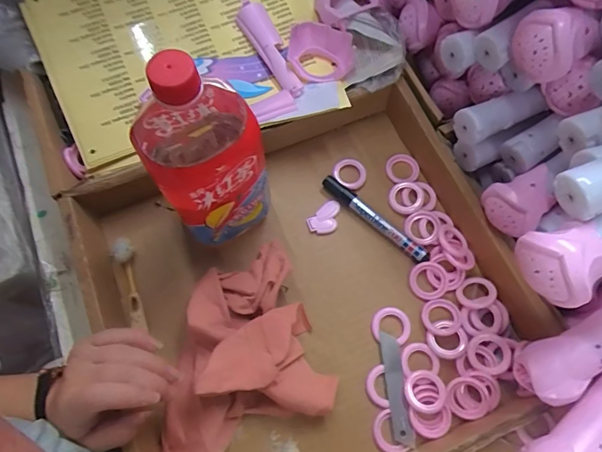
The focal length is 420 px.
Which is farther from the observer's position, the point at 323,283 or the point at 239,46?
the point at 239,46

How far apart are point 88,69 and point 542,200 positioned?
465 millimetres

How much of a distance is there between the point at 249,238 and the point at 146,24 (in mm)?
261

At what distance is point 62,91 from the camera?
44.7 cm

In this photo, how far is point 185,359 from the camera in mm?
386

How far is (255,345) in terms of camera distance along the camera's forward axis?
364 millimetres

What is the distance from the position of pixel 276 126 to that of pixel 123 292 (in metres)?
0.227

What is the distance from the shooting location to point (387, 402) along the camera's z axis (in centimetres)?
38.6

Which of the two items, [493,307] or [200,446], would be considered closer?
[200,446]

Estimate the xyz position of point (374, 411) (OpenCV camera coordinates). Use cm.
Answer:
(6.7, 17.0, 38.5)

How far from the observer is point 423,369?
395mm

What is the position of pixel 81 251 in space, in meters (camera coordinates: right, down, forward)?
(-0.200, 0.023, 0.384)

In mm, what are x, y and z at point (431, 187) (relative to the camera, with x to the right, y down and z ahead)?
(145, -42, 467)

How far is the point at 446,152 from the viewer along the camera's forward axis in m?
0.429

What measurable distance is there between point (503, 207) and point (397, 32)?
217 millimetres

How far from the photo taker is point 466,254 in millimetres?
428

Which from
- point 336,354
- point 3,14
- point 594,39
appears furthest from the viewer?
point 3,14

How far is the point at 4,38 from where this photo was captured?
44.8 cm

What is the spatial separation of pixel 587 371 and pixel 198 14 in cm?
50.4

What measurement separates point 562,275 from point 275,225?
0.878 feet

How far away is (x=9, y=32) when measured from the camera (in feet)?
1.463

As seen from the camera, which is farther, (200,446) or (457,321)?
(457,321)

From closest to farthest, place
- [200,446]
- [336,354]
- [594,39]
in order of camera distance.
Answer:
[594,39], [200,446], [336,354]
